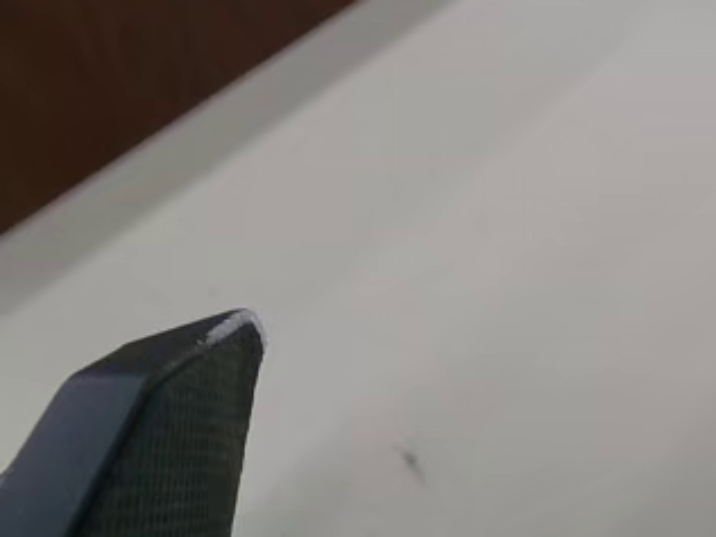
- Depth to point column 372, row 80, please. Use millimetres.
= 221
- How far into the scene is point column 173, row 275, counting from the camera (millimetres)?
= 190
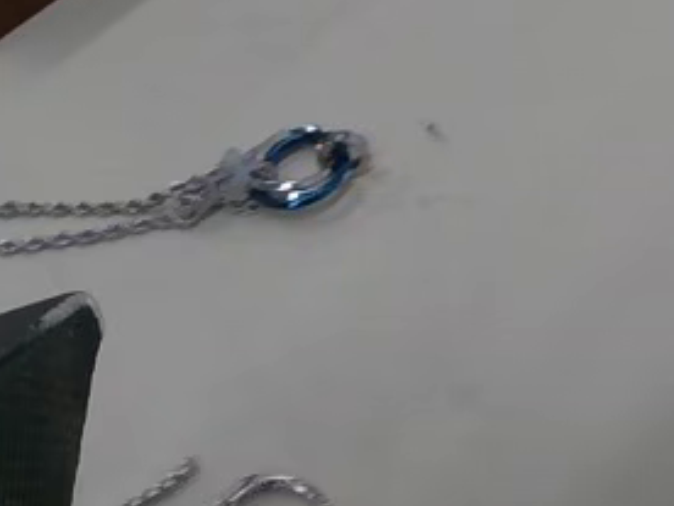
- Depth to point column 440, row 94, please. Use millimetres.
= 198
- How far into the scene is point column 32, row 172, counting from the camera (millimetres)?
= 205
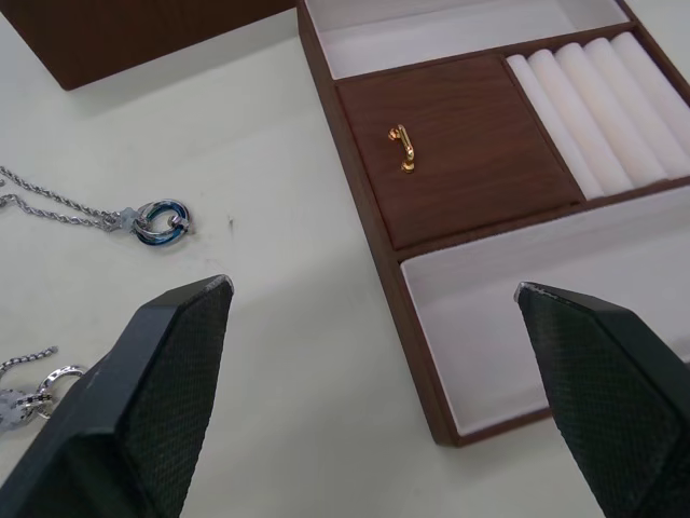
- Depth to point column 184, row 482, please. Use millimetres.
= 73
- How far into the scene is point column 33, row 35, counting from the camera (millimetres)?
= 177
